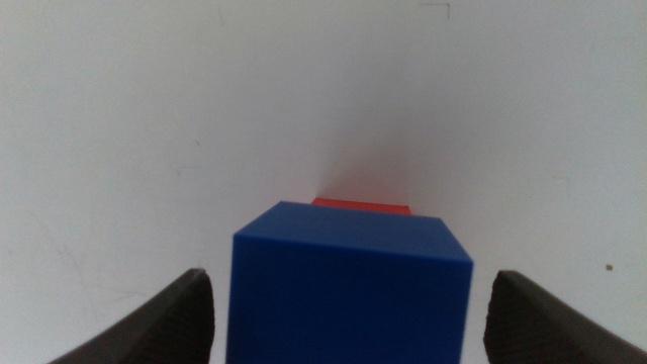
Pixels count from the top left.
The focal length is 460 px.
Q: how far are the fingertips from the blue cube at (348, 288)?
20 millimeters
